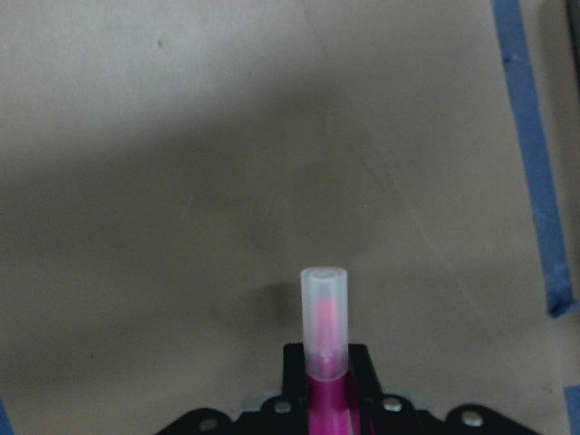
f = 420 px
Q1. Estimate how far from the lens the surface at (x=144, y=159) is.
A1. approx. 16.2 cm

Q2. Estimate the distance that separates the surface at (x=90, y=254) and the surface at (x=311, y=177).
A2. approx. 9.3 cm

Q3. For this image, determine the depth of the surface at (x=314, y=159).
A3. approx. 16.1 cm

